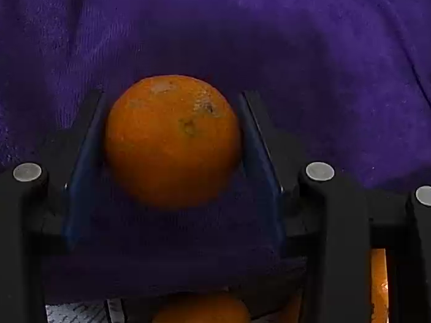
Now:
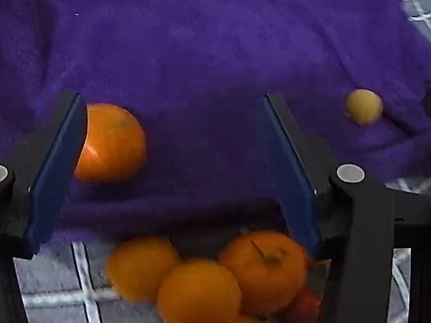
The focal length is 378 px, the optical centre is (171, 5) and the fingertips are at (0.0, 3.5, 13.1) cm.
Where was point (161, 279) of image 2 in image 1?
out of view
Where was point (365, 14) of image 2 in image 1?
[429, 8]
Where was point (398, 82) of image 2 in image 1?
out of view
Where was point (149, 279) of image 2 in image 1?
out of view
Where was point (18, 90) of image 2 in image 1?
[36, 65]
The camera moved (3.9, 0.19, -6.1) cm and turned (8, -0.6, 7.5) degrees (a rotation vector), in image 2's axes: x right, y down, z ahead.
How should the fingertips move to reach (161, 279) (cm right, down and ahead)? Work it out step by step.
In image 1: out of view, so can't triangulate
Depth by eye ≈ 12.9 cm
Right of the camera ≈ -0.4 cm
Down from the camera ≈ 11.6 cm
From the fingertips = (right, down, depth) - fingertips = (-0.4, 11.6, 12.9) - (0.0, 3.5, 13.1) = (-0.4, 8.1, -0.2) cm
Between the fingers? no
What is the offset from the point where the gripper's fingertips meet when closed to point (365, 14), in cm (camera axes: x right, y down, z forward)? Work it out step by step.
In image 1: (429, 8)
Lens distortion: too large to triangulate
Depth by eye ≈ 31.8 cm
Right of the camera ≈ 18.1 cm
Down from the camera ≈ 0.8 cm
From the fingertips = (right, down, depth) - fingertips = (18.1, 0.8, 31.8) - (0.0, 3.5, 13.1) = (18.1, -2.7, 18.7) cm
Between the fingers? no
